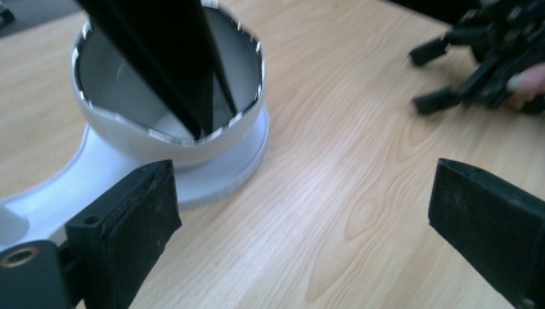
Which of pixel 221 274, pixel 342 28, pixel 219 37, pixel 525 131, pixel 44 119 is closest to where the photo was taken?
pixel 221 274

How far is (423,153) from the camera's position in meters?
0.27

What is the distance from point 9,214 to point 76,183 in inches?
1.72

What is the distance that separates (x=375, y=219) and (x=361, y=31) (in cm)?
29.6

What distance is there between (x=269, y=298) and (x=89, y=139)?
0.674 feet

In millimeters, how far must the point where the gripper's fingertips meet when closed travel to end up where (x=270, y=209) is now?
123

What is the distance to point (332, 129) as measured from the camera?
287 mm

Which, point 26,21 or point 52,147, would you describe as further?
point 26,21

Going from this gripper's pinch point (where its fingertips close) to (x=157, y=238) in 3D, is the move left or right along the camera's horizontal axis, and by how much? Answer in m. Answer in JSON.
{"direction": "left", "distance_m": 0.043}

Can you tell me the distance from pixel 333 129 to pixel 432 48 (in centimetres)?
17.5

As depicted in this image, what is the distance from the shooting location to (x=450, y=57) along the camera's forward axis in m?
0.38

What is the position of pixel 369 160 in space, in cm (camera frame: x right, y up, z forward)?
(9.2, -0.5, 26.6)

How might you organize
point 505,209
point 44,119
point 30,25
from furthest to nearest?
point 30,25
point 44,119
point 505,209

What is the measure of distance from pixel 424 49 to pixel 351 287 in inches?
11.67

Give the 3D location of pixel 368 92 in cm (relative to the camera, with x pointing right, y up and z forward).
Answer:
(11.2, 7.3, 32.7)

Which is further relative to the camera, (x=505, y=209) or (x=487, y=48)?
(x=487, y=48)

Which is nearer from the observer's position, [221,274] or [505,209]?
[505,209]

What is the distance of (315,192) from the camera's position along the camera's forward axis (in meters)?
0.24

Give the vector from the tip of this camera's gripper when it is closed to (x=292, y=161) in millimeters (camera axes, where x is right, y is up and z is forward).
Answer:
(9, 1, 147)

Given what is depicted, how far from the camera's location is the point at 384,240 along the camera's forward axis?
220 millimetres

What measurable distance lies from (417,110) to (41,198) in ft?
1.17

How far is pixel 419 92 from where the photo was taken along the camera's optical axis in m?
0.33

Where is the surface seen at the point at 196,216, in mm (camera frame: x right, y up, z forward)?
(-61, -50, 223)

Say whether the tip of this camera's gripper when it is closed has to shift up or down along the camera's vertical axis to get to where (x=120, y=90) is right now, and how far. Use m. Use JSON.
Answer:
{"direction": "up", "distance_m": 0.057}

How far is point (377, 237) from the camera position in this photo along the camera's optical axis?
221mm

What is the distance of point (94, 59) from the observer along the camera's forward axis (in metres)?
0.18

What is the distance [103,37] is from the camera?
189mm
